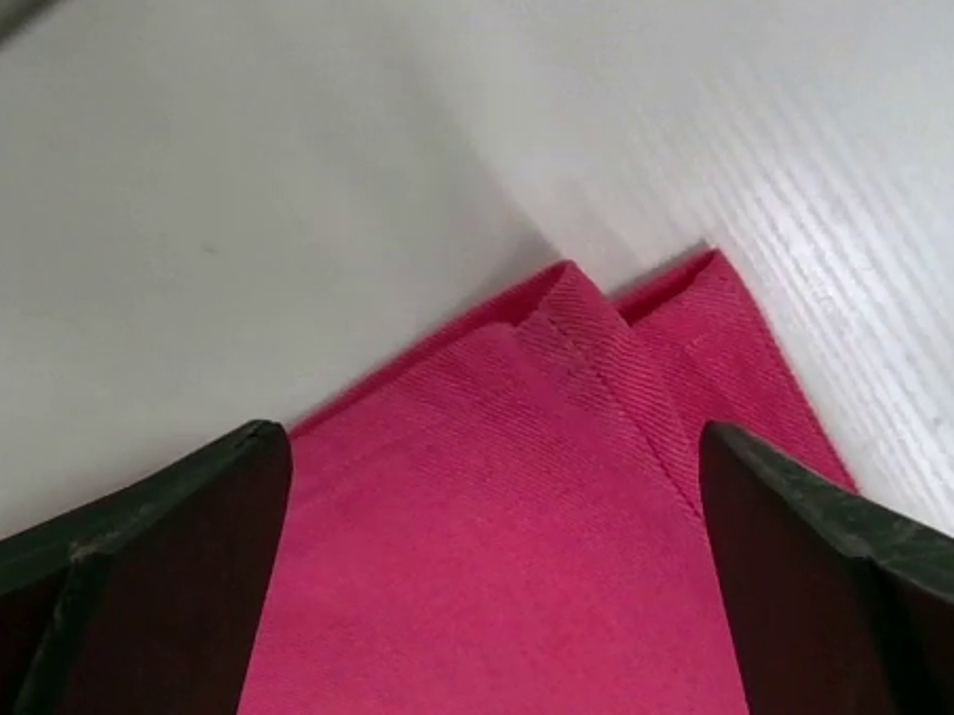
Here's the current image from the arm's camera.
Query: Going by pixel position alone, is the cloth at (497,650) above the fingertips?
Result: no
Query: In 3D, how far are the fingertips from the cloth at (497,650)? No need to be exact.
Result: roughly 10 cm
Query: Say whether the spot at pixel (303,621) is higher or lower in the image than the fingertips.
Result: lower
